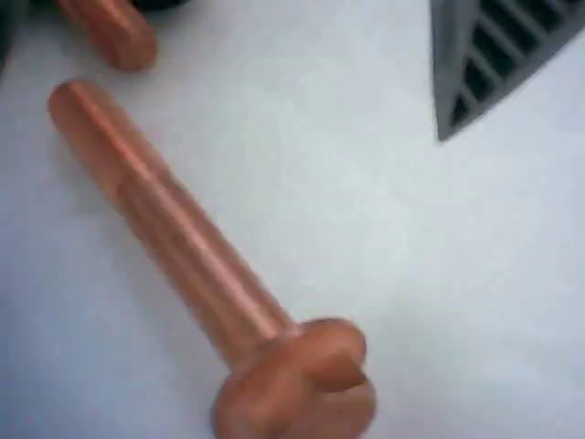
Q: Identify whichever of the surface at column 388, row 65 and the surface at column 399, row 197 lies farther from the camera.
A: Out of the surface at column 388, row 65 and the surface at column 399, row 197, the one further from the camera is the surface at column 399, row 197.
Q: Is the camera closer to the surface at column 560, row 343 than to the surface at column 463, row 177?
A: no
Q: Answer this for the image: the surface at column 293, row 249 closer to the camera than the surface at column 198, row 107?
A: no
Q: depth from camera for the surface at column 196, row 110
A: Relative to the camera, the surface at column 196, row 110 sits at a depth of 15.4 cm.
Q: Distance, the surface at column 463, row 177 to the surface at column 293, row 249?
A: Measured in 3D, the distance from the surface at column 463, row 177 to the surface at column 293, row 249 is 7.3 cm.
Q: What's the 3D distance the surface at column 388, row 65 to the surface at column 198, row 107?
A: Taking depth into account, the surface at column 388, row 65 and the surface at column 198, row 107 are 6.9 cm apart.
